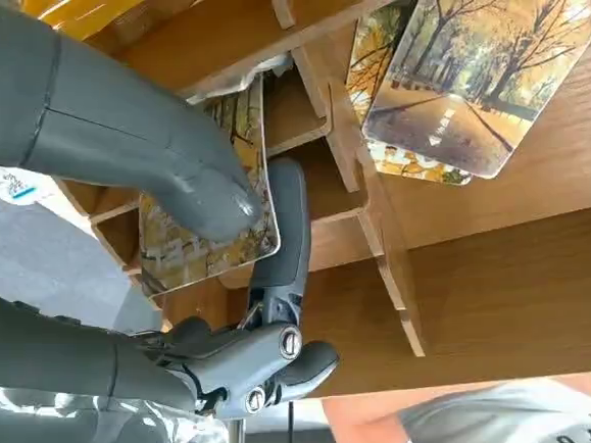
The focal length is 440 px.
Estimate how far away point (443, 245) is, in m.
0.193
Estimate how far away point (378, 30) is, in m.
0.149
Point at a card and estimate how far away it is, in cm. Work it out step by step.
Pixel: (488, 55)
Edges: (406, 27), (551, 96)
Span in the image = sqrt((551 - 406)**2 + (96 - 27)**2) = 161 px
Physical span ~ 5.3 cm
Distance from the camera = focal length * physical span / span in the image = 440 * 5.3 / 161 = 14.5 cm
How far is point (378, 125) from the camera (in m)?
0.165
